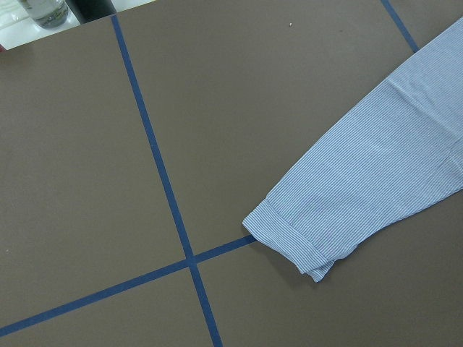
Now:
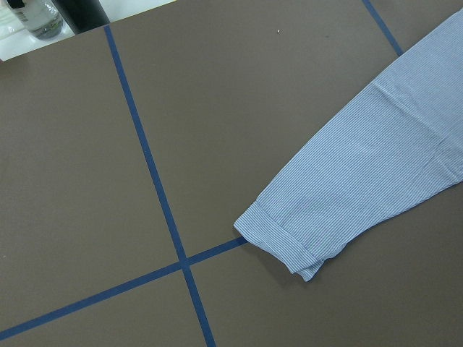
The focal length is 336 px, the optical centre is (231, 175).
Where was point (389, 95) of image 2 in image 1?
[404, 93]
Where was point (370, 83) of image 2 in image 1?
[384, 80]
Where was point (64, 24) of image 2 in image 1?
[70, 13]
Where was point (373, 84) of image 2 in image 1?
[388, 80]
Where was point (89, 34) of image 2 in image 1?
[95, 24]
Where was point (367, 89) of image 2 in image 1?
[381, 86]
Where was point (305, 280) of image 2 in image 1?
[315, 280]
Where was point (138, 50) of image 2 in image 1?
[146, 41]
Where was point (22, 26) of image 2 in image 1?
[26, 14]
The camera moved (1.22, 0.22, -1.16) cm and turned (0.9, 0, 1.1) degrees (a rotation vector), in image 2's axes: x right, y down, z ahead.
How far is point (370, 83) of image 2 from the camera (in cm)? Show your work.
In image 1: (384, 80)
Lens distortion: small
Corrected for the turn = (384, 80) rotated by (-0.9, 0, -1.1) degrees = (382, 83)
Shift in x = 382 - 370 = 12 px
Pixels from centre = 382 - 231 = 151 px
Depth = (focal length * move right - pixels from centre * move ahead) / shift = (336 * 1.22 - 151 * (-1.16)) / 12 = (409.92 - (-175.16)) / 12 = 585.08 / 12 = 48.8 cm
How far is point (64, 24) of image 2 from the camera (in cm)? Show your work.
In image 1: (70, 13)
Lens distortion: small
Corrected for the turn = (70, 13) rotated by (-0.9, 0, -1.1) degrees = (68, 23)
Shift in x = 68 - 64 = 4 px, too small to triangulate
Estimated depth: about 64.3 cm
